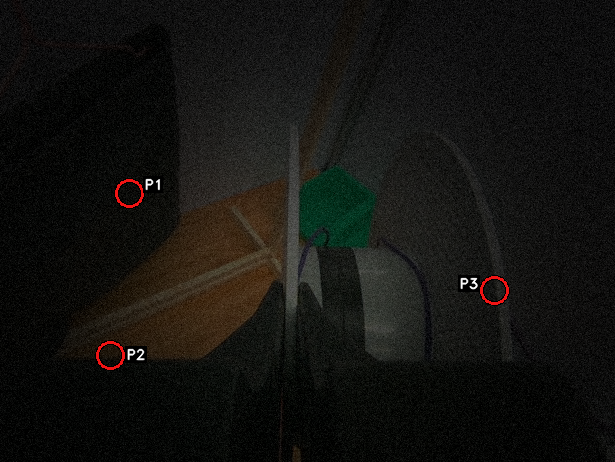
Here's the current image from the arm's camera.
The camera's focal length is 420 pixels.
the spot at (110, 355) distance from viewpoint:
61.0 cm.
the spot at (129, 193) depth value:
54.5 cm.
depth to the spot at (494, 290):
12.6 cm.
